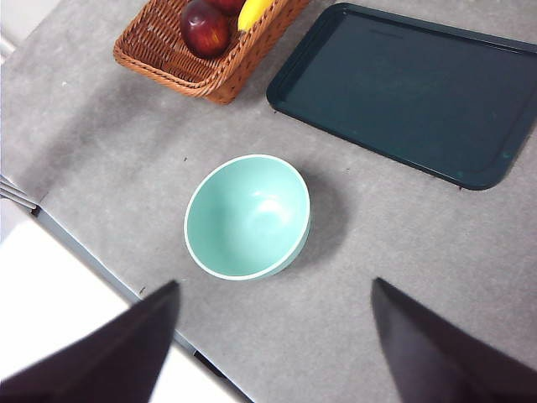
How far are the pincers' tips from the red fruit located at (204, 25)? I need it in centimeters.
Approximately 43.6 cm
How far away from the fingertips is the banana located at (250, 14)? I need it in centimeters.
Approximately 41.7 cm
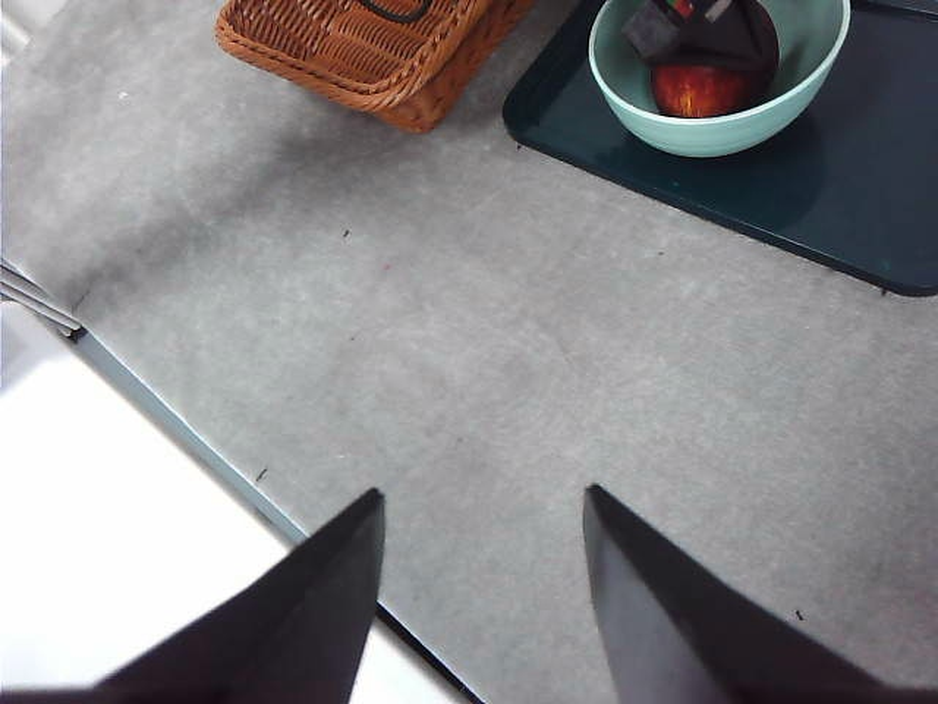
How far are the pincers' tips from the dark tray located at (839, 191)? I need it in centimeters.
Approximately 29.0 cm
How far away from the fingertips is the bowl located at (809, 25)? I need it in centimeters.
Approximately 32.4 cm
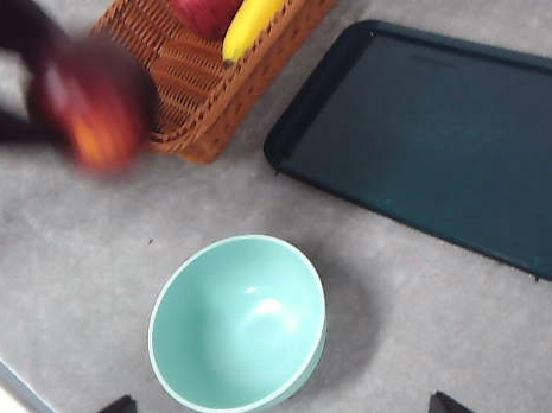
How far are the pincers' tips from the bowl located at (238, 325)? I need it in centimeters.
Approximately 26.8 cm
How far away from the fingertips is the basket located at (192, 129)? I need it in centimeters.
Approximately 33.2 cm
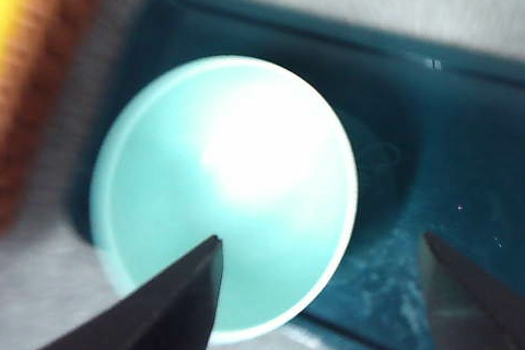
How far are the pincers' tips from the teal bowl located at (228, 149)? I need it in centimeters.
Approximately 15.7 cm
